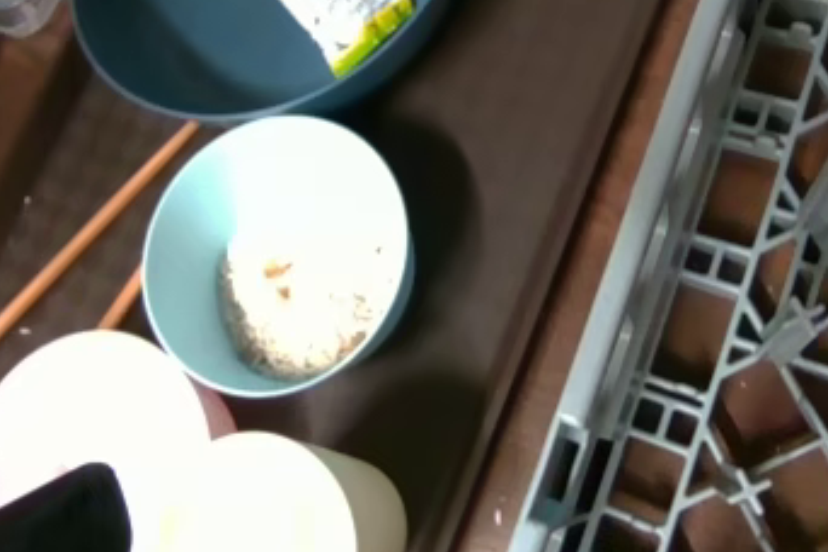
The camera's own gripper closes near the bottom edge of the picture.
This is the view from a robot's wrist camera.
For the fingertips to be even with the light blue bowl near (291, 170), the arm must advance 26.3 cm.
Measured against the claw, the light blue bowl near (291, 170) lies left.
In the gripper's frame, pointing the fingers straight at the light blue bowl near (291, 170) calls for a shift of 9.6 cm to the left and 4.7 cm down.
